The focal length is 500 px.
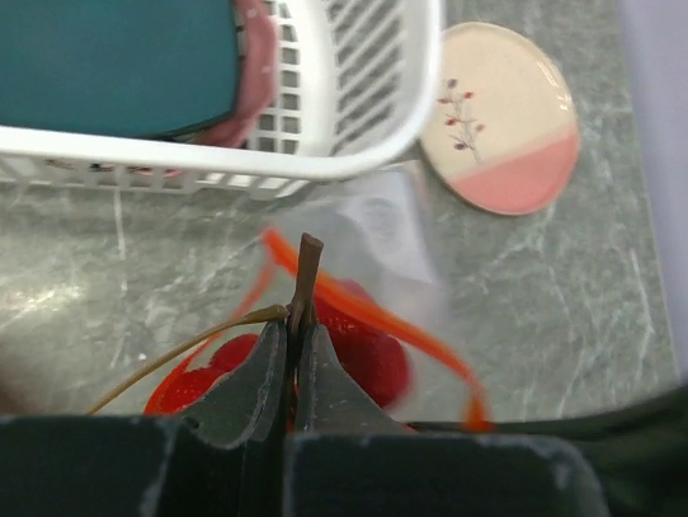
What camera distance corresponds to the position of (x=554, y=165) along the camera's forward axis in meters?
0.556

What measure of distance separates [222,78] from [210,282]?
159 millimetres

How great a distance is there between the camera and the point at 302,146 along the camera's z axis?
0.443 meters

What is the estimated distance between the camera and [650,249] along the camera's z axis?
2.008ft

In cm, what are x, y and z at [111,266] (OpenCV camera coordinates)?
(-18.0, 0.6, 37.5)

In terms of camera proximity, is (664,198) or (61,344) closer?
(61,344)

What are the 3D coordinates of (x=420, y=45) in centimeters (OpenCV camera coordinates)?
(4.9, -13.8, 32.7)

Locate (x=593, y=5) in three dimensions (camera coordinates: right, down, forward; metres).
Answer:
(0.309, -0.313, 0.635)

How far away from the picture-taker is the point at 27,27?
29.7cm

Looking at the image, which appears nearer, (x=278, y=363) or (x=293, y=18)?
(x=278, y=363)

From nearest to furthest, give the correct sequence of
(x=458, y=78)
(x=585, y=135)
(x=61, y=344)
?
(x=61, y=344) < (x=458, y=78) < (x=585, y=135)

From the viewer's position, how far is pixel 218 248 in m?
0.409

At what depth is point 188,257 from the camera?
0.398 meters

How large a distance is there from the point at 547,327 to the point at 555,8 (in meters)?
0.380

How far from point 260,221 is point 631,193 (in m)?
0.460

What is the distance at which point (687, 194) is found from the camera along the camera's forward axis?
62.1cm

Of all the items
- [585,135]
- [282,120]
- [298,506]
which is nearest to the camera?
[298,506]

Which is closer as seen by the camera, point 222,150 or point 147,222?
point 222,150

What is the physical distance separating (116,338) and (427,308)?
0.276 meters

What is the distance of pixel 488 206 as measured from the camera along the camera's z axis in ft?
1.684

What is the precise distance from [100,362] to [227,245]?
0.437 ft

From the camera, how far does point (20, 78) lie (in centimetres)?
29.2

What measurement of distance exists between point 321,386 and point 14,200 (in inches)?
14.20
